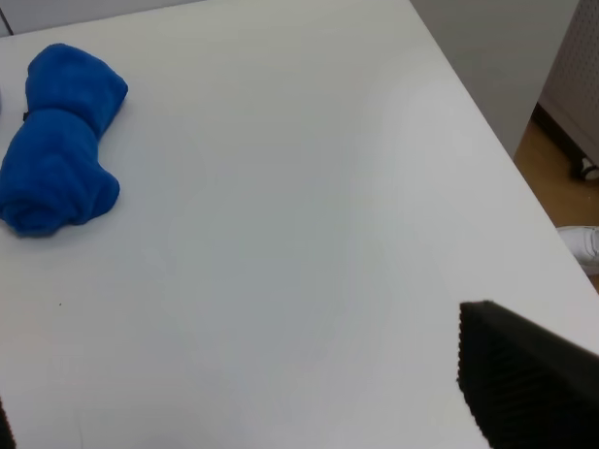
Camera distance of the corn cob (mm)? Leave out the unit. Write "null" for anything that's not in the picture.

null

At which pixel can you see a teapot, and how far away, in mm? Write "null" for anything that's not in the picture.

null

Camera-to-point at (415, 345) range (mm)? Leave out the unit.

320

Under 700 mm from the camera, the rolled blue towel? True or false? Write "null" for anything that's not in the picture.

True

